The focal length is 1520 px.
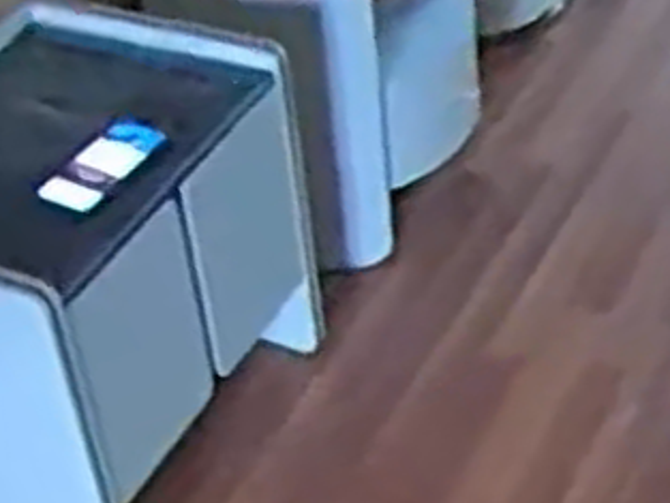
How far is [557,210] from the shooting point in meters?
2.276

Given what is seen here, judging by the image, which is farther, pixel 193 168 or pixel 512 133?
pixel 512 133

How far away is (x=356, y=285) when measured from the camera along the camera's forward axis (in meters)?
2.250

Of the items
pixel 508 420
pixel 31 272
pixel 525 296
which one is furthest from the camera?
pixel 525 296

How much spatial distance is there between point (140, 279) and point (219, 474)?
36.8cm

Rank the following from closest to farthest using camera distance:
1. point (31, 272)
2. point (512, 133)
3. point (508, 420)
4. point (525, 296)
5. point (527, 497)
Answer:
point (31, 272), point (527, 497), point (508, 420), point (525, 296), point (512, 133)

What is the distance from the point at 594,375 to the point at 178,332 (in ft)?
1.970

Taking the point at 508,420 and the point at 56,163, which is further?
the point at 508,420

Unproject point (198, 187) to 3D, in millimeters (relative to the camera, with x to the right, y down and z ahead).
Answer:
(-151, -71, 1671)

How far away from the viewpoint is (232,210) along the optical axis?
1767 mm

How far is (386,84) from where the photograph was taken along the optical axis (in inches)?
82.37

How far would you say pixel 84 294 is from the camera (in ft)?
5.288

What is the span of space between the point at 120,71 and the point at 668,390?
0.810 m

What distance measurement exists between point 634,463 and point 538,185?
1.982 ft

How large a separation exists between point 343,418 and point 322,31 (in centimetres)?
51.0

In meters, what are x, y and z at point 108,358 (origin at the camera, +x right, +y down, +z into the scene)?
(-0.251, 0.118, 1.681)

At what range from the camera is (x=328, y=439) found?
1.947m

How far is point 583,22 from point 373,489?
1.065m

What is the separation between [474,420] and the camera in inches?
76.56

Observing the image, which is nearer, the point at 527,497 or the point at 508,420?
the point at 527,497

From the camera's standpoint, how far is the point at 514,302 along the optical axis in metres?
2.116

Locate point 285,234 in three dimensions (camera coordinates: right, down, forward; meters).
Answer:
(-0.061, -0.021, 1.880)

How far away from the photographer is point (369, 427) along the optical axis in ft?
6.466
